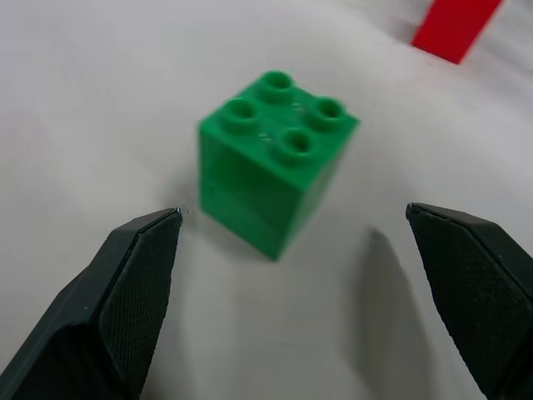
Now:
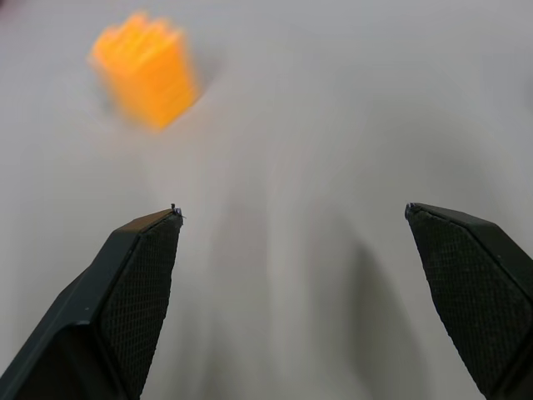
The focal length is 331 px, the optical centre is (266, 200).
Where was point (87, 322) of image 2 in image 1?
on the gripper
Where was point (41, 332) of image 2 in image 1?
on the gripper
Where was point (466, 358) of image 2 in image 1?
on the gripper
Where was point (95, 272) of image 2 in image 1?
on the gripper
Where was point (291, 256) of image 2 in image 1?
out of view
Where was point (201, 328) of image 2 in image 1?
out of view
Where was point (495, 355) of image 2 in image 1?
on the gripper
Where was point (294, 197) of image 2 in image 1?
out of view
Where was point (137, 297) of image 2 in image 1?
on the gripper
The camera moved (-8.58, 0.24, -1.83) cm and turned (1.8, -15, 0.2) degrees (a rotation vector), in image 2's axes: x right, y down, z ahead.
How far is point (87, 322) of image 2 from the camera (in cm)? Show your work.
In image 1: it moves with the camera, so can't triangulate
Depth: about 5.5 cm
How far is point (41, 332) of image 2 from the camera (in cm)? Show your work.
In image 1: it moves with the camera, so can't triangulate
Depth: about 5.4 cm
